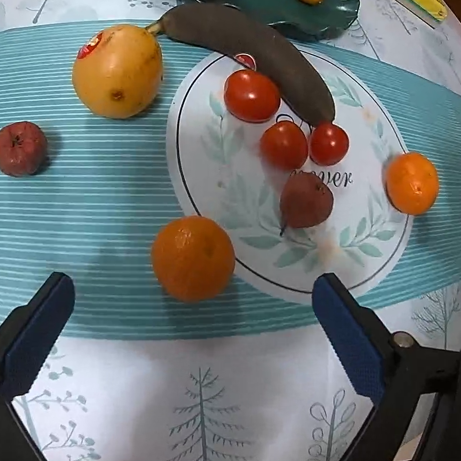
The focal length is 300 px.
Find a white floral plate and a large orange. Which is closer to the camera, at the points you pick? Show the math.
White floral plate: at (219, 174), depth ≈ 17.4 cm
Large orange: at (192, 252), depth ≈ 12.4 cm
Depths: 12.4 < 17.4
Answer: large orange
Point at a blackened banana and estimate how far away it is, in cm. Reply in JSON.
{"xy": [219, 28], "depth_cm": 18.1}
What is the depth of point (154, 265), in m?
0.130
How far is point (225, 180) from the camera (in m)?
0.173
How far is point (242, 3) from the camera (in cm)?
22.1
